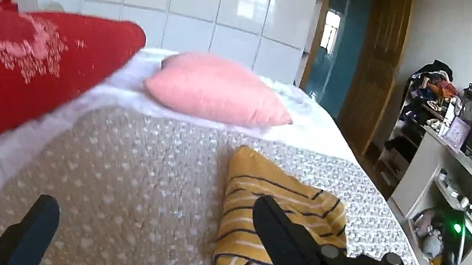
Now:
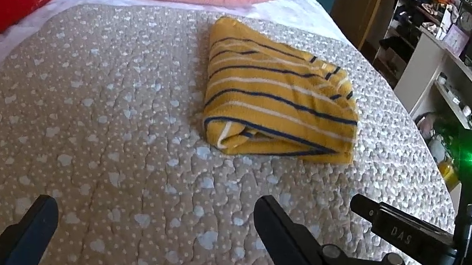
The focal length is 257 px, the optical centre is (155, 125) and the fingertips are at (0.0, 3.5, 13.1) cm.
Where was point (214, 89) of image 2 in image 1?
[227, 227]
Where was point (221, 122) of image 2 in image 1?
[228, 258]
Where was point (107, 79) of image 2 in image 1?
[136, 200]
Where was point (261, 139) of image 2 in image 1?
out of view
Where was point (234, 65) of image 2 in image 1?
[246, 206]
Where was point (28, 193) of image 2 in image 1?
out of view
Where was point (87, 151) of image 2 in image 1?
out of view
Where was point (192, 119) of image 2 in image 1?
[207, 248]
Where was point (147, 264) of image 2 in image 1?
out of view
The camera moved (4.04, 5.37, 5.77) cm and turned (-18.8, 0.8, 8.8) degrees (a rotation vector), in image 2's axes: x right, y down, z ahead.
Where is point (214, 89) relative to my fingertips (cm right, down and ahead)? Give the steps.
Same point in image 1: (227, 227)
Lens distortion: too large to triangulate
Depth ≈ 29.0 cm
Right of the camera ≈ 6.8 cm
Down from the camera ≈ -4.2 cm
From the fingertips = (right, down, depth) - fingertips = (6.8, -4.2, 29.0) - (0.0, 3.5, 13.1) = (6.8, -7.7, 15.9) cm
Between the fingers? no
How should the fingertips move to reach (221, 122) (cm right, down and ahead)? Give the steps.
Same point in image 1: (228, 258)
Lens distortion: too large to triangulate
Depth ≈ 25.0 cm
Right of the camera ≈ 6.6 cm
Down from the camera ≈ -0.3 cm
From the fingertips = (right, down, depth) - fingertips = (6.6, -0.3, 25.0) - (0.0, 3.5, 13.1) = (6.6, -3.8, 11.9) cm
Between the fingers? no
